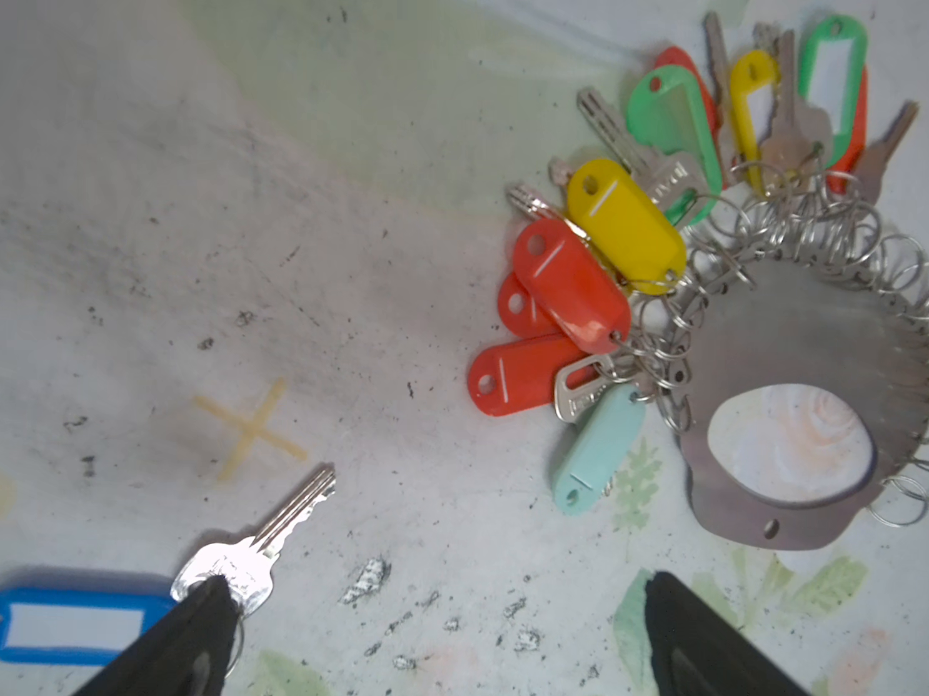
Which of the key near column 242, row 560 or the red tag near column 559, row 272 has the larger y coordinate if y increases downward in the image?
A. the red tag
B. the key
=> B.
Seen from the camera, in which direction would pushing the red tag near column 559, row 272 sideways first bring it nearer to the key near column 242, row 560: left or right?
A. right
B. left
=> B.
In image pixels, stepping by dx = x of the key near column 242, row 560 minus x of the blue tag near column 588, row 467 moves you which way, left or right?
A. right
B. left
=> B.
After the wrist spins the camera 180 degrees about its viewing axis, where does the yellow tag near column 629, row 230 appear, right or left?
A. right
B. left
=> B.
